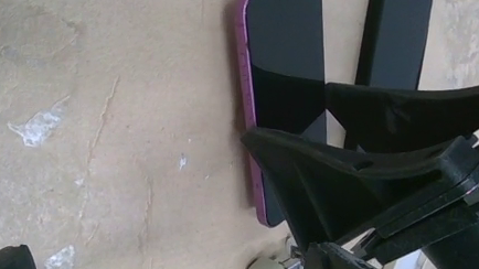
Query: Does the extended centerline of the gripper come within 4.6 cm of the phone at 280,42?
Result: no
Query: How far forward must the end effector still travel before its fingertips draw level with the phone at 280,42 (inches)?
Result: 6.1
